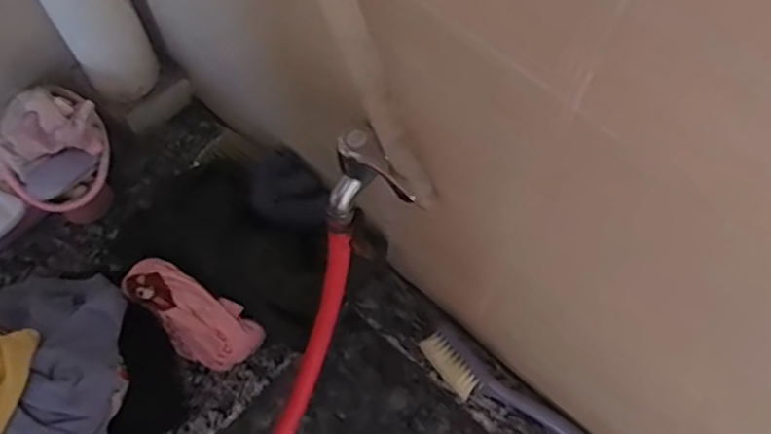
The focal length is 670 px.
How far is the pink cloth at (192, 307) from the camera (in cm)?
61.8
